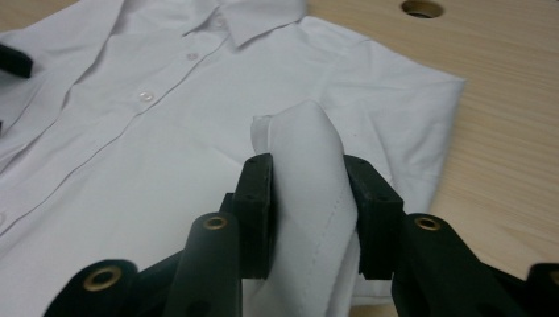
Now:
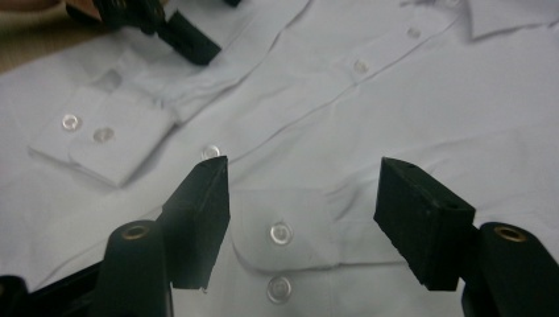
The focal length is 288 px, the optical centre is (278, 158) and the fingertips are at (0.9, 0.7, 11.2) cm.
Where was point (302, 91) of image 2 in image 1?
[92, 135]
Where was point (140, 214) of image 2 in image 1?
out of view
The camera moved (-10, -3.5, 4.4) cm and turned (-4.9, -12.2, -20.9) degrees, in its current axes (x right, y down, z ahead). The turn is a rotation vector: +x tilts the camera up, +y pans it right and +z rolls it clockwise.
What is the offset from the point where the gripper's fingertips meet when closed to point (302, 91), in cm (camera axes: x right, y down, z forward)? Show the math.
In image 1: (92, 135)
Lens distortion: small
Without the rotation = (92, 135) rotated by (4.9, 12.2, 20.9) degrees = (188, 65)
Shift in x = 188 - 302 = -114 px
Pixels from centre = 188 - 278 = -90 px
Depth = (focal length · move right - pixels from centre · move ahead) / shift = (288 · (-10) - (-90) · 4.4) / (-114) = (-2880 - (-396)) / (-114) = -2484 / (-114) = 21.8 cm
Right of the camera = (x - centre x) · depth / focal length = (302 - 278) · 21.8 / 288 = 1.8 cm
Down from the camera = (y - centre y) · depth / focal length = (91 - 158) · 21.8 / 288 = -5.1 cm
Offset = (right, down, depth) - fingertips = (1.8, -5.1, 21.8) - (0.9, 0.7, 11.2) = (0.9, -5.8, 10.6) cm
If I closed now, would that point be between the fingertips? no
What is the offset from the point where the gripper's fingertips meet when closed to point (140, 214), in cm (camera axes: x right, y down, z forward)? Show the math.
In image 1: out of view, so can't triangulate
Depth by eye ≈ 16.2 cm
Right of the camera = (x - centre x) · depth / focal length = (140 - 278) · 16.2 / 288 = -7.8 cm
Down from the camera = (y - centre y) · depth / focal length = (214 - 158) · 16.2 / 288 = 3.1 cm
Offset = (right, down, depth) - fingertips = (-7.8, 3.1, 16.2) - (0.9, 0.7, 11.2) = (-8.7, 2.4, 5.0) cm
If I closed now, would that point be between the fingertips? no
